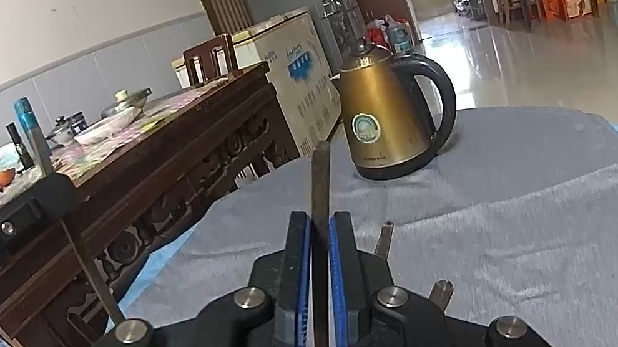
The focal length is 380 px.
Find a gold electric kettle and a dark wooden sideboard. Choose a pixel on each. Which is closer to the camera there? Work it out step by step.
Gold electric kettle: pixel (392, 136), depth: about 62.3 cm
Dark wooden sideboard: pixel (156, 184), depth: about 70.3 cm
Comparison: 62.3 < 70.3
Closer: gold electric kettle
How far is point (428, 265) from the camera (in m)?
0.423
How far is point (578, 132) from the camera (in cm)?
53.3
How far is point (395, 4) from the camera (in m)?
4.537
